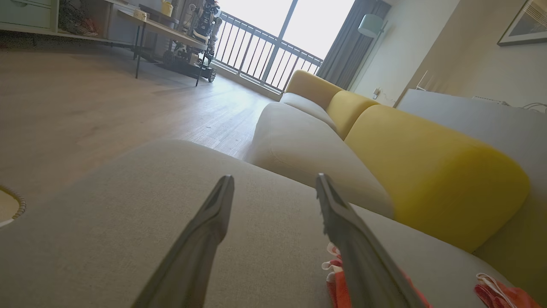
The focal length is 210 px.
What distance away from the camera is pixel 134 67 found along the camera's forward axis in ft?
6.520

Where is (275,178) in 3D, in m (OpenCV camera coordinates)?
(0.008, 0.074, 0.493)

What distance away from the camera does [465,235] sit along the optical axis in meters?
0.693

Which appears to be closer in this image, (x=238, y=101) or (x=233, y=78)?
(x=238, y=101)

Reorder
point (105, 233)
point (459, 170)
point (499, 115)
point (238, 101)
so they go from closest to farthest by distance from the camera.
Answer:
point (105, 233) < point (459, 170) < point (499, 115) < point (238, 101)

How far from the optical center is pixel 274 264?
0.279m

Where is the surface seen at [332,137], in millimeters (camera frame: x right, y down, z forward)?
(353, -52, 1240)

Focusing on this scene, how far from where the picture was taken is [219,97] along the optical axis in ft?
7.386

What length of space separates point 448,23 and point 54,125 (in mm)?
2555

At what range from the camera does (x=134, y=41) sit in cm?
213.7

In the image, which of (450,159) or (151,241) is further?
(450,159)

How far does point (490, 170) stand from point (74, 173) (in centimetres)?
146.4

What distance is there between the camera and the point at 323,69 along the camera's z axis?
3256 millimetres

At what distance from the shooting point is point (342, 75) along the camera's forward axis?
10.604 ft

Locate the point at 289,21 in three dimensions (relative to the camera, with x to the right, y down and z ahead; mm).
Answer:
(258, -1962, 3245)

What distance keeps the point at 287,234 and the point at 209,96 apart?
80.05 inches

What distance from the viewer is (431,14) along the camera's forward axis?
5.774ft

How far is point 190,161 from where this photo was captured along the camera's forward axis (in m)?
0.430

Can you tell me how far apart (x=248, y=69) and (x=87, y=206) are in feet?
11.468

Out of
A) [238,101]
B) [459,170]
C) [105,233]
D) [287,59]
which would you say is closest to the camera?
[105,233]

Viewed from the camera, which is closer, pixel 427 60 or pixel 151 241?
pixel 151 241

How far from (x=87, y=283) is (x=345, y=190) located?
0.721m

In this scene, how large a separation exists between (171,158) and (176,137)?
0.870m
